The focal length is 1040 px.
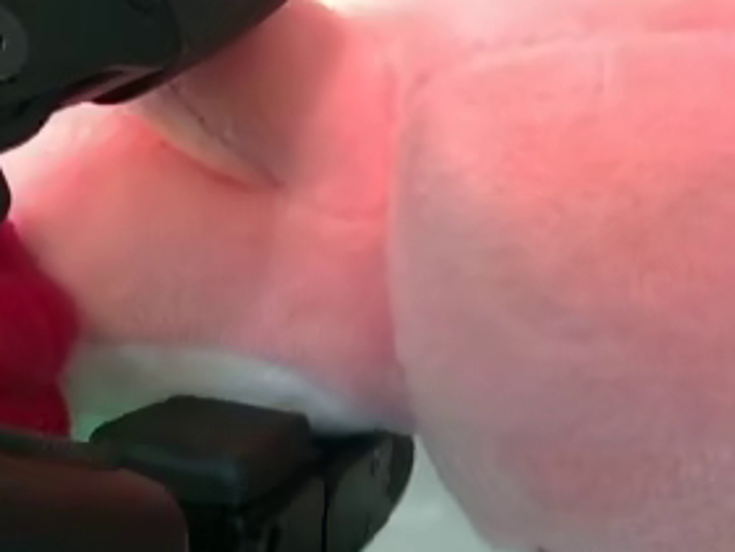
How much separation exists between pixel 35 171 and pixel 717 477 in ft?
0.253

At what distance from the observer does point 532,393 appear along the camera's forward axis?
3.85 inches

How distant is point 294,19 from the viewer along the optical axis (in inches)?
4.37

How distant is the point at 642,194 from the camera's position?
0.303 ft

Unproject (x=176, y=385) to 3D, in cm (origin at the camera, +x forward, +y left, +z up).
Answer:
(11.9, 2.2, -1.3)

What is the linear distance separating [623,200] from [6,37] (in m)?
0.054

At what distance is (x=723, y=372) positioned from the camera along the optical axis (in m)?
0.094

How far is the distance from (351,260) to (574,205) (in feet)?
0.085

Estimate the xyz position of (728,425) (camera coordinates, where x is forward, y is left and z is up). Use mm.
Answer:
(95, -31, -13)

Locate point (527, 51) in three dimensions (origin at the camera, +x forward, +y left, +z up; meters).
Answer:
(0.098, -0.014, 0.021)

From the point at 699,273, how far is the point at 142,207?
5.8 cm

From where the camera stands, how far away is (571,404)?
9.7 cm

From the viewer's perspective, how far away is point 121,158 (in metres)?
0.114

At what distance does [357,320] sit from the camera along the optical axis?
111 millimetres

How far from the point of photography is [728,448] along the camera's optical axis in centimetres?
9.6

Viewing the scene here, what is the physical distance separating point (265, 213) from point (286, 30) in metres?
0.020

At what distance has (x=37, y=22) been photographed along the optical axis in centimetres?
8.4
